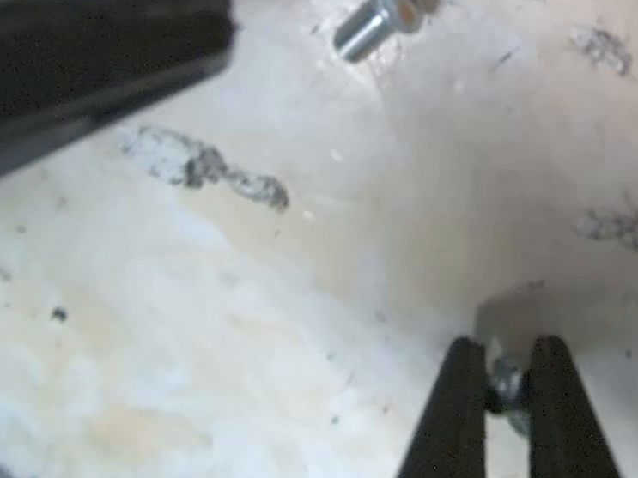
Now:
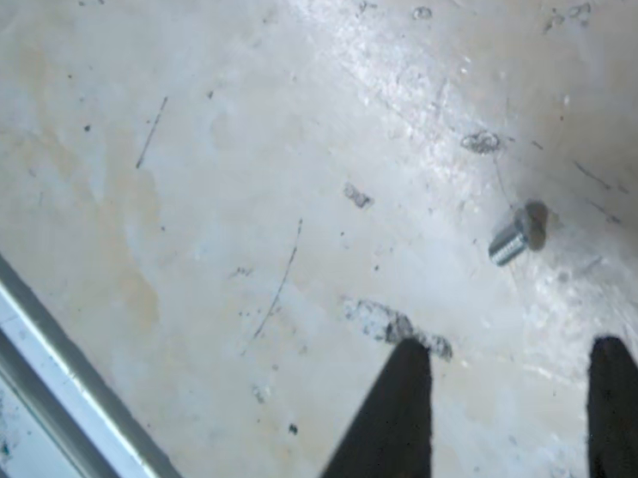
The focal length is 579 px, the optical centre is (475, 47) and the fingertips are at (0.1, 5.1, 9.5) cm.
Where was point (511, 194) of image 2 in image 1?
out of view
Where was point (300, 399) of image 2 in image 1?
[64, 273]
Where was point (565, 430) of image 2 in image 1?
[450, 304]
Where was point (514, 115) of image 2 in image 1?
out of view
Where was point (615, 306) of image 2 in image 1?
[529, 125]
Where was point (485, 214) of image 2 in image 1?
out of view
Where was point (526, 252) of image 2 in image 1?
[394, 42]
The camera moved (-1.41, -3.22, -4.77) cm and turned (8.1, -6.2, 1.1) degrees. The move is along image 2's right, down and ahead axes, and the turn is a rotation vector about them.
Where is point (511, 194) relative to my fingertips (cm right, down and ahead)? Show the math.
In image 1: out of view, so can't triangulate
Depth: about 13.3 cm
Right of the camera: about 0.8 cm
Down from the camera: about 3.1 cm
Offset = (right, down, depth) - fingertips = (0.8, 3.1, 13.3) - (0.1, 5.1, 9.5) = (0.7, -2.0, 3.8) cm
Between the fingers? no
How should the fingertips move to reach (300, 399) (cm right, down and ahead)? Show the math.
In image 1: (64, 273)
Lens distortion: small
Without the rotation = (64, 273) rotated by (-8.1, 6.2, -1.1) degrees = (134, 361)
Parallax in x = 134 - 300 = -166 px
Pixels from centre = 134 - 475 = -341 px
Depth = (focal length * move right - pixels from centre * move ahead) / parallax = (579 * (-1.41) - (-341) * (-4.77)) / (-166) = (-816.39 - 1626.57) / (-166) = -2442.96 / (-166) = 14.7 cm
Right of the camera: about -4.5 cm
Down from the camera: about 8.3 cm
Offset = (right, down, depth) - fingertips = (-4.5, 8.3, 14.7) - (0.1, 5.1, 9.5) = (-4.6, 3.2, 5.2) cm
Between the fingers? no
